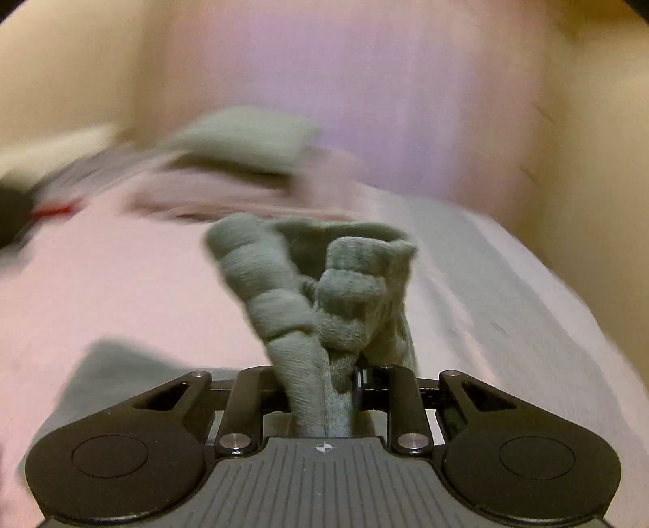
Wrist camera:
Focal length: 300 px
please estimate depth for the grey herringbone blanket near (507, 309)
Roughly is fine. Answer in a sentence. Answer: The camera sees the grey herringbone blanket near (507, 309) at a depth of 540mm.
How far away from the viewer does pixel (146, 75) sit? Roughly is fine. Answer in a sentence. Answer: In camera coordinates, pixel (146, 75) has a depth of 1363mm.
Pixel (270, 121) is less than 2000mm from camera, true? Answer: Yes.
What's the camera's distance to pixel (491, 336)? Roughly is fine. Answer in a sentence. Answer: In camera coordinates, pixel (491, 336) has a depth of 454mm.
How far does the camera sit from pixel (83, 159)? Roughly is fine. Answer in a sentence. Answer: Relative to the camera, pixel (83, 159) sits at a depth of 1086mm.
